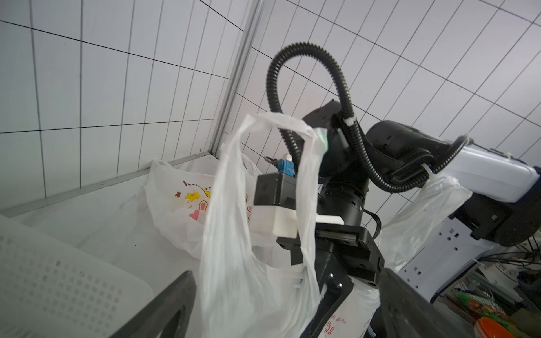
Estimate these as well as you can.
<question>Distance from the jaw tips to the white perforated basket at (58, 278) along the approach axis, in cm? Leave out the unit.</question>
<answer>9.9</answer>
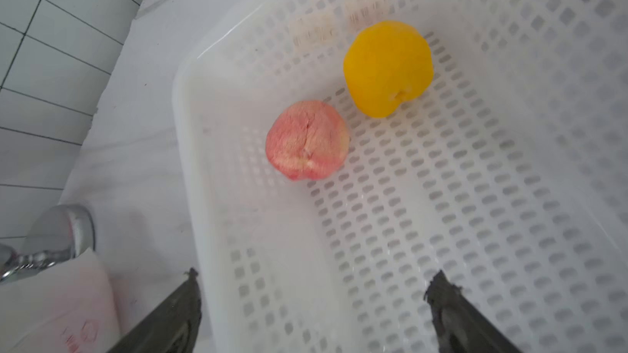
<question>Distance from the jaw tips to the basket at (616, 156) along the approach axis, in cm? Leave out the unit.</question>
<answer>9.8</answer>
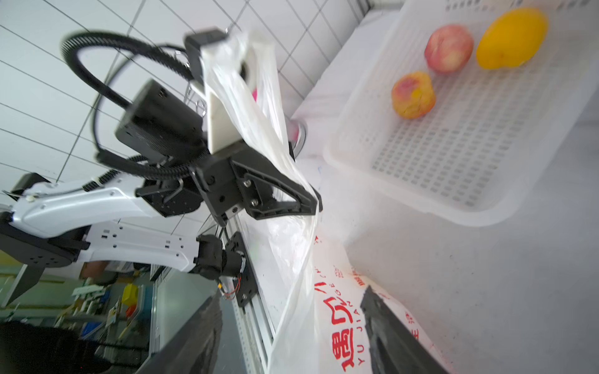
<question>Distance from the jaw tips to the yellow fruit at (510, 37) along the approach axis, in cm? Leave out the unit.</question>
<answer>28.9</answer>
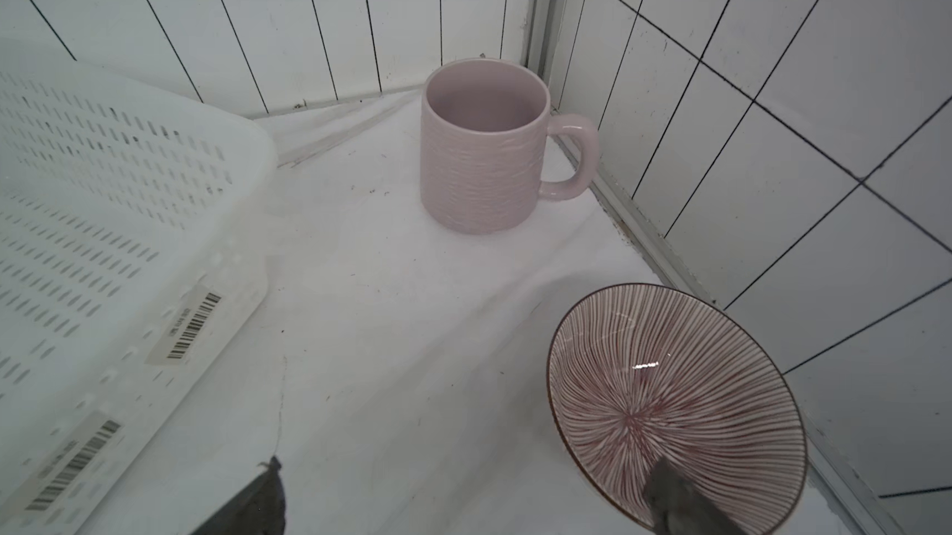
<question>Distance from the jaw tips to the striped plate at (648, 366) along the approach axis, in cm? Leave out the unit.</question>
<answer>11.1</answer>
